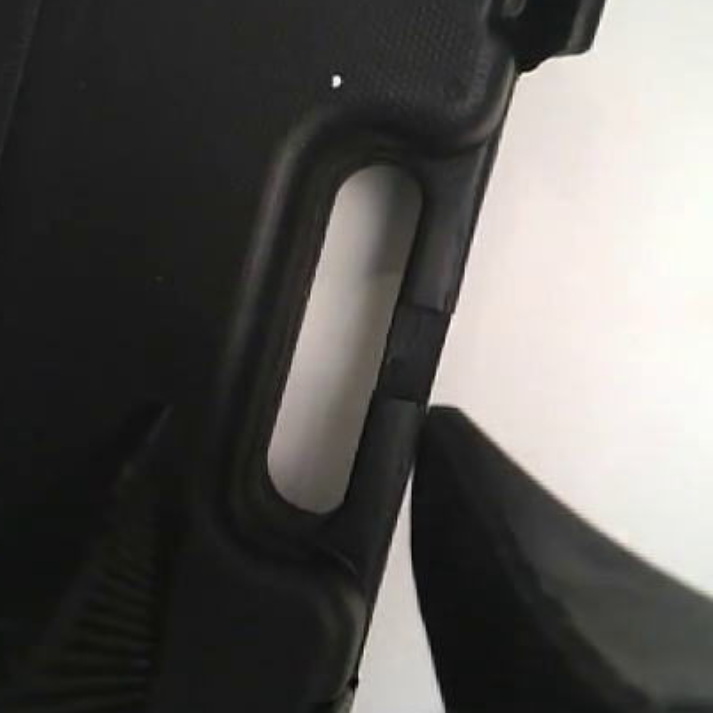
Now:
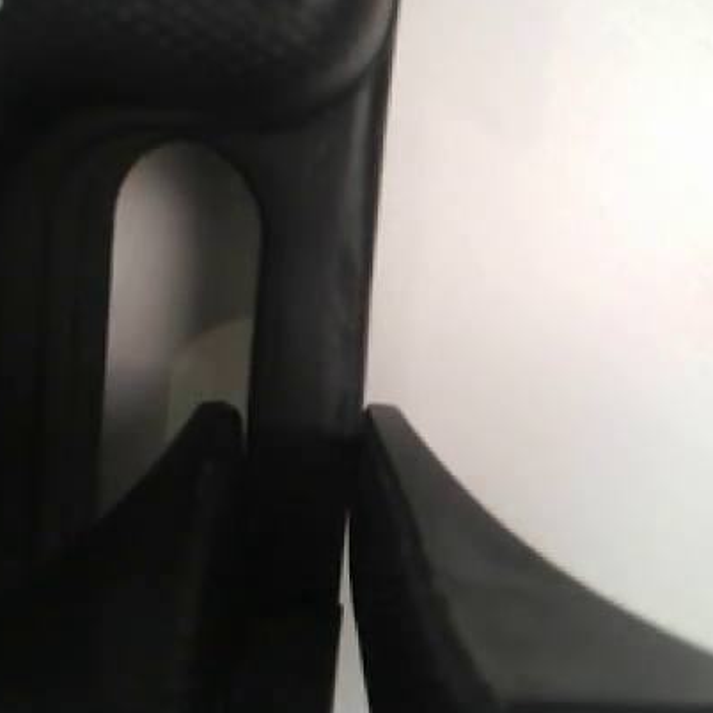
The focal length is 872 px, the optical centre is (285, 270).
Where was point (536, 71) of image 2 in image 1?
[627, 167]
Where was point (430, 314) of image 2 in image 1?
[556, 298]
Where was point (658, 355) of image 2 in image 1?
[691, 334]
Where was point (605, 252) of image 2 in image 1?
[662, 271]
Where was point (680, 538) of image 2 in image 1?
[700, 446]
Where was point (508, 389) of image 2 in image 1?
[599, 346]
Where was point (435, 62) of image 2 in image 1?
[569, 157]
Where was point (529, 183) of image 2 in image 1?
[619, 228]
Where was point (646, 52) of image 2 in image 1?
[691, 161]
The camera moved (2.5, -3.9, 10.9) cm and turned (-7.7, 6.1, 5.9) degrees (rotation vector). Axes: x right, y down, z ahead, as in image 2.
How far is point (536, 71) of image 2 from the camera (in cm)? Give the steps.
Match in image 1: (627, 167)
Lens distortion: small
Corrected for the turn = (627, 167) rotated by (7.7, -6.1, -5.9) degrees = (513, 21)
Shift in y = 21 - 71 = -50 px
Pixels from centre = 21 - 270 = -249 px
Depth = (focal length * move down - pixels from centre * move ahead) / shift = (872 * (-3.9) - (-249) * 10.9) / (-50) = (-3400.8 - (-2714.1)) / (-50) = -686.7 / (-50) = 13.7 cm
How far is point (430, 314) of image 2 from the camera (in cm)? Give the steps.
Match in image 1: (556, 298)
Lens distortion: small
Corrected for the turn = (556, 298) rotated by (7.7, -6.1, -5.9) degrees = (454, 159)
Shift in y = 159 - 314 = -155 px
Pixels from centre = 159 - 270 = -111 px
Depth = (focal length * move down - pixels from centre * move ahead) / shift = (872 * (-3.9) - (-111) * 10.9) / (-155) = (-3400.8 - (-1209.9)) / (-155) = -2190.9 / (-155) = 14.1 cm
